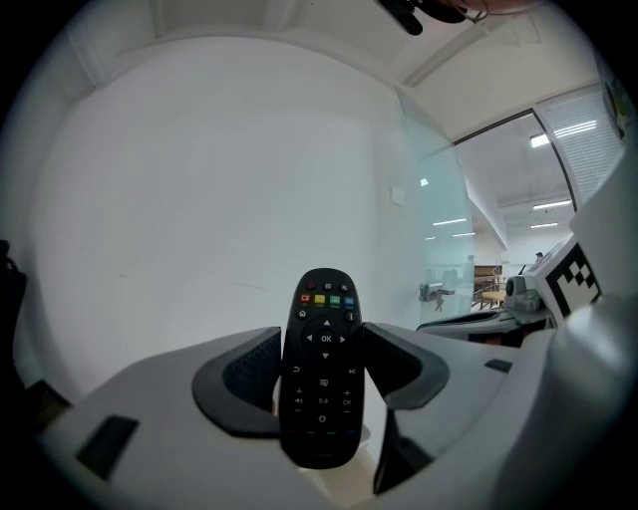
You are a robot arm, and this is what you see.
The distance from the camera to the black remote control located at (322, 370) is 9.0cm.
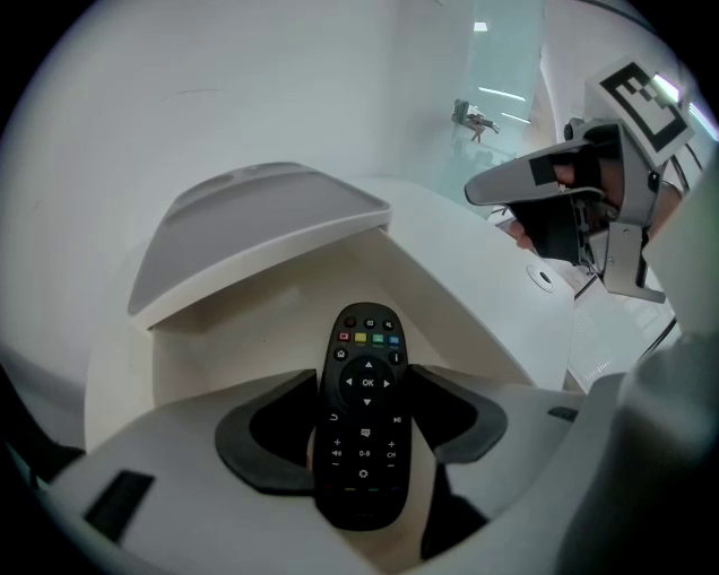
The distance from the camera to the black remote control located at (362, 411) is 8.9cm.
